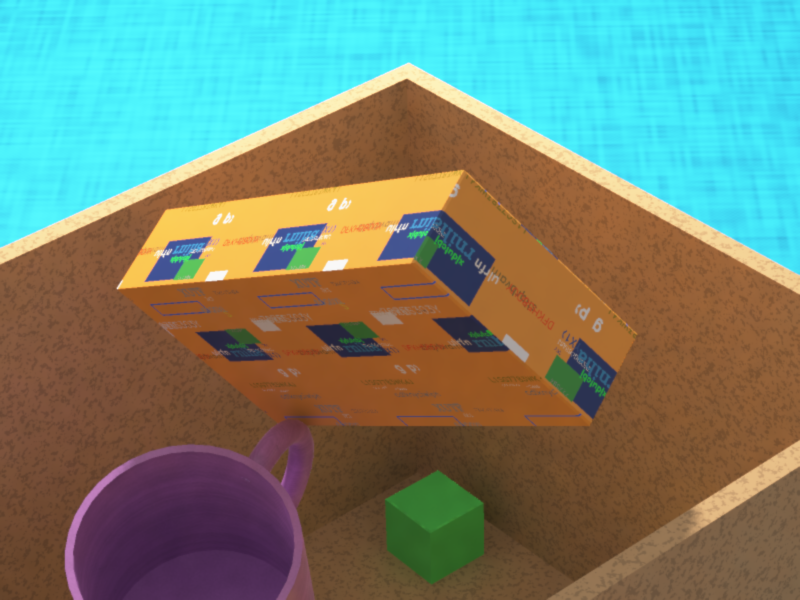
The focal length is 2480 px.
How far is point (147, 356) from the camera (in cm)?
103.0
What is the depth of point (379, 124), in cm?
106.4
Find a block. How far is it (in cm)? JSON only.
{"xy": [434, 526], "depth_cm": 110.5}
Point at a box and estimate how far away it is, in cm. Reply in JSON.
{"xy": [382, 307], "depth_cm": 83.0}
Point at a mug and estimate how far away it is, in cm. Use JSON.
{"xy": [196, 525], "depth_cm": 97.6}
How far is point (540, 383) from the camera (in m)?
0.820
